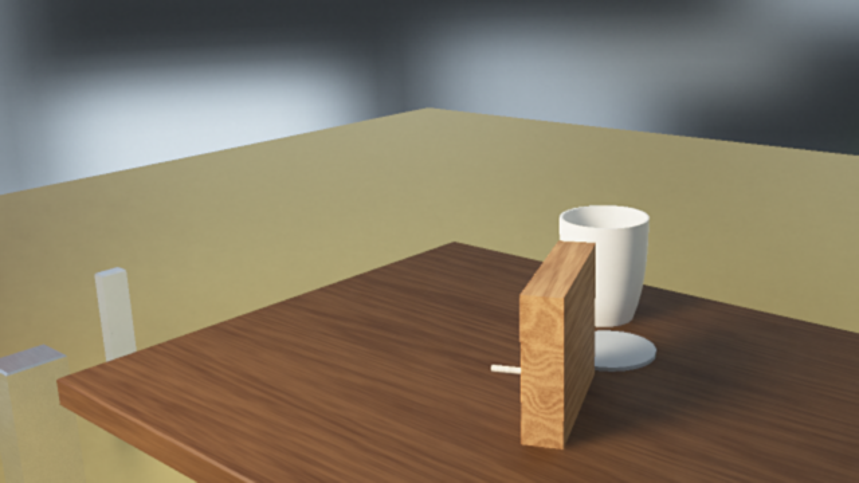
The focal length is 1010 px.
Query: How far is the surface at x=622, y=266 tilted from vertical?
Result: 3°
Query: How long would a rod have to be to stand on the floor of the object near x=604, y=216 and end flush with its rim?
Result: 10.6cm
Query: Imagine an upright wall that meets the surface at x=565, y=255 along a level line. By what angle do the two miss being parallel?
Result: 90°
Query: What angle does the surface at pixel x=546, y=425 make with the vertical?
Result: 0°
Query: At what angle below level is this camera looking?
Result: 17°
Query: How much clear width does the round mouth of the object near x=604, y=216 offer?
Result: 8.6cm
